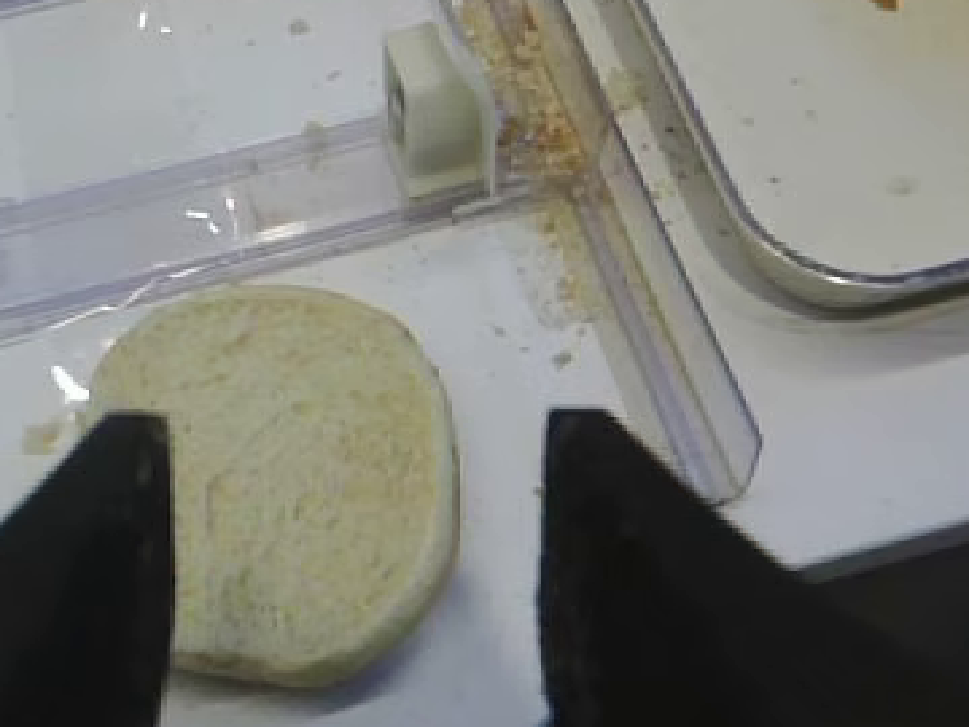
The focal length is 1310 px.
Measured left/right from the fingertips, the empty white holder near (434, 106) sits 0.8 inches right.
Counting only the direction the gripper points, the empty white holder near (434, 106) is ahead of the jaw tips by 7.1 inches.
